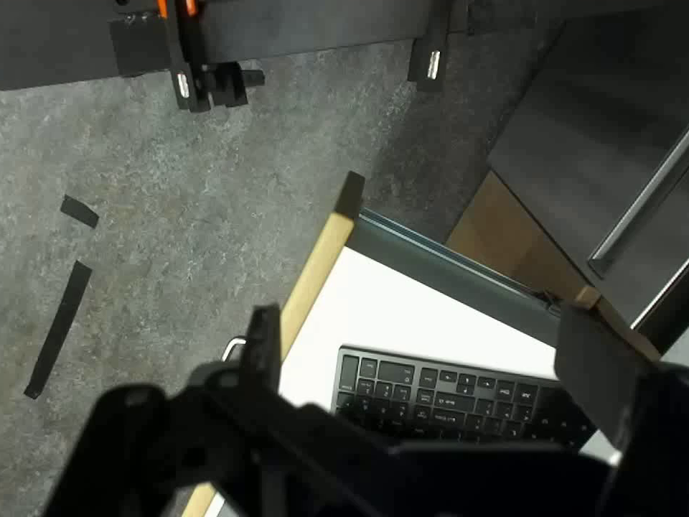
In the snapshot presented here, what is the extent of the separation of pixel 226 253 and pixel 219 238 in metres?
0.041

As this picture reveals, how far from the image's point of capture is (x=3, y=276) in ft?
4.600

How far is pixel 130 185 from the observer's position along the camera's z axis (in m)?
1.272

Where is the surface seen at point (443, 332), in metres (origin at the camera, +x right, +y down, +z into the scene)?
(0.095, 0.072, 0.515)

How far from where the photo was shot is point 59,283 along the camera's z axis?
4.568 ft

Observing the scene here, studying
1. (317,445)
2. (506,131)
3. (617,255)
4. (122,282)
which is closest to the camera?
(317,445)

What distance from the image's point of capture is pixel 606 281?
0.476m

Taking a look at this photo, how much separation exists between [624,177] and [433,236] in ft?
2.326

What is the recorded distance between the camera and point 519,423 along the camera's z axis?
53.7 centimetres

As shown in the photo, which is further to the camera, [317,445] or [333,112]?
[333,112]

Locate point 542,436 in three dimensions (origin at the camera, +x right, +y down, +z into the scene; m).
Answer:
(0.198, 0.179, 0.538)

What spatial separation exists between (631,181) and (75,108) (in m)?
1.182

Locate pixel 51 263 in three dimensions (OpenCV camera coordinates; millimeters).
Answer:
(-785, 14, 1371)

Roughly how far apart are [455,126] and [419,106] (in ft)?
0.291

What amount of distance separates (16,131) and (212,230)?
537mm

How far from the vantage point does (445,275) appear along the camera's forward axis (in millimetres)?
445

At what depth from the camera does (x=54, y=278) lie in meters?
1.387

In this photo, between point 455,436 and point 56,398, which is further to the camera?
point 56,398

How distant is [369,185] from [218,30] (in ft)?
2.653

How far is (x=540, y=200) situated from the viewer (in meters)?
0.725

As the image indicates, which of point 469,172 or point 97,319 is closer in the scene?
point 469,172

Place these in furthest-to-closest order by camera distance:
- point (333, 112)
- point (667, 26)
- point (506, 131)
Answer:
point (333, 112) → point (506, 131) → point (667, 26)

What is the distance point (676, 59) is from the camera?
0.546m
